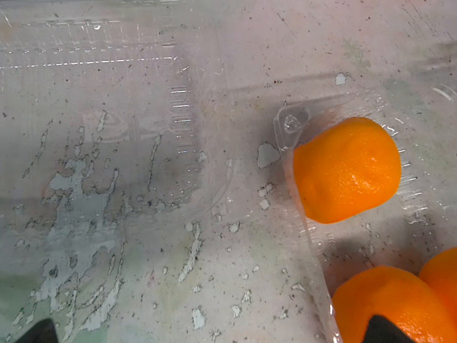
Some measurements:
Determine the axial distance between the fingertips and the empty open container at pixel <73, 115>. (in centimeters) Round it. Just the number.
16
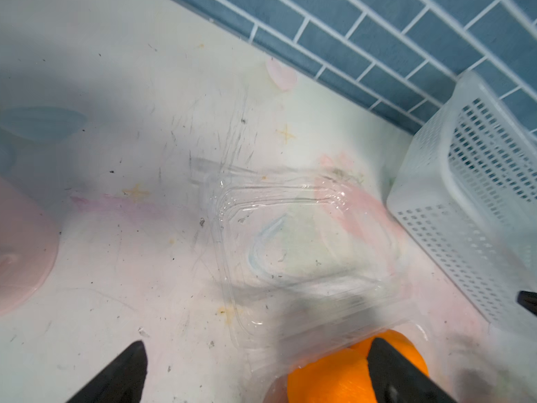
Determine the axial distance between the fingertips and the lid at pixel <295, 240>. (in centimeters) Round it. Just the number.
17
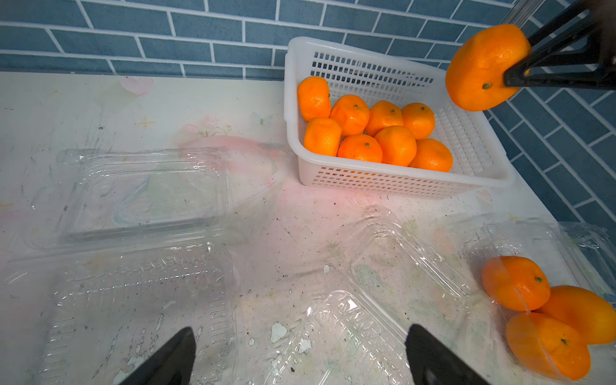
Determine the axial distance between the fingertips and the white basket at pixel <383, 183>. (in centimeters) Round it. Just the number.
27
